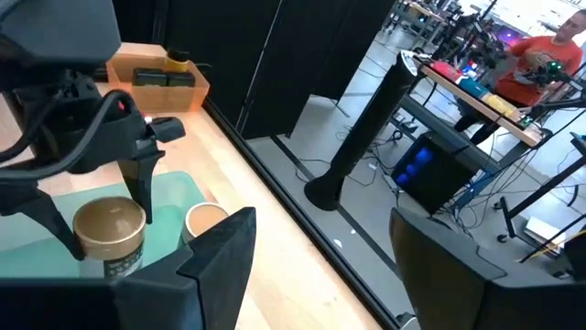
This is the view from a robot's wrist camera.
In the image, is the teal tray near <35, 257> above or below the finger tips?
below
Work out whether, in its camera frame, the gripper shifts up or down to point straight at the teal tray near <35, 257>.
down
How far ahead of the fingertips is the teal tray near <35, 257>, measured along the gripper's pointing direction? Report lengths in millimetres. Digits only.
195
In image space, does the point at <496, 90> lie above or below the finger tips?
above
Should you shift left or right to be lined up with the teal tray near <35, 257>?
left
